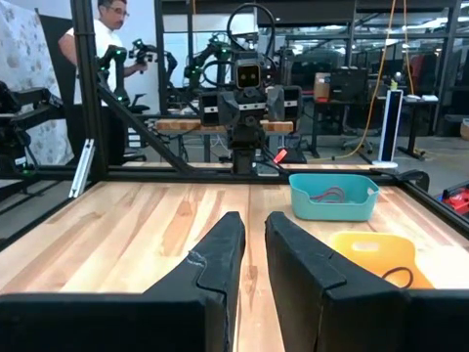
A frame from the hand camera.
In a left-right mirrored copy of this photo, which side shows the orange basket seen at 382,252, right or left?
left

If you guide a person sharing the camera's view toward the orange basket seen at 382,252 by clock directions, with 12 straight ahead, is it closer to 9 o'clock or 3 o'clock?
3 o'clock

